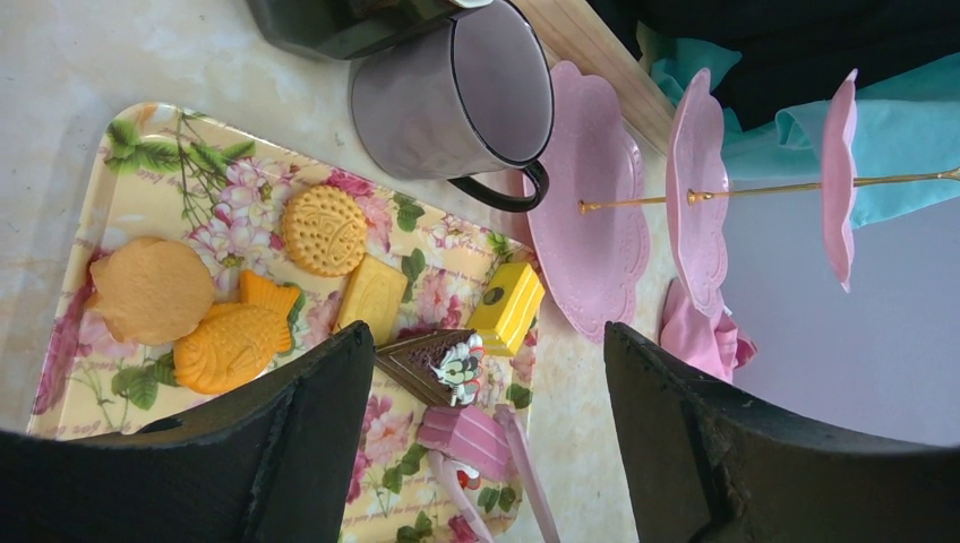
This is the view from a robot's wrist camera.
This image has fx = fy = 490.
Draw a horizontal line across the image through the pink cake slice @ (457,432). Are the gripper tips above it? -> Yes
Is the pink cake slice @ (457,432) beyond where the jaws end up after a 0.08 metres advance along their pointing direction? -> No
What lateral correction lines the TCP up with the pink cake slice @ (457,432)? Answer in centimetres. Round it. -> Left by 2 centimetres
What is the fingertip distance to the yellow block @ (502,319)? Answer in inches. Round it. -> 7 inches
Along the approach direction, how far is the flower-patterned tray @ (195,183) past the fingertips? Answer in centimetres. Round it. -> 9 centimetres
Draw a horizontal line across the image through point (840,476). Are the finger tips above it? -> Yes
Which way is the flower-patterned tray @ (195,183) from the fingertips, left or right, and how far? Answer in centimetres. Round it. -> Left by 13 centimetres
